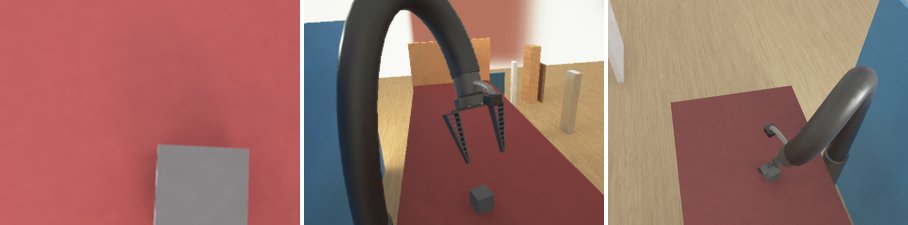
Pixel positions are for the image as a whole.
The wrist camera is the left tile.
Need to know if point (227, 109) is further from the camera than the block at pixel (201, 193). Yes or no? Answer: Yes.
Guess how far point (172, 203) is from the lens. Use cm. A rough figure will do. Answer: Approx. 22 cm.
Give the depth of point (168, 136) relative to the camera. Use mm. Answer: Approx. 268 mm.
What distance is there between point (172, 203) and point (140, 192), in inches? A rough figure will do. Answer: Approx. 2 in.
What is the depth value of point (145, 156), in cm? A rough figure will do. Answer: Approx. 27 cm.
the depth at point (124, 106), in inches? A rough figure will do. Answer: Approx. 11 in.
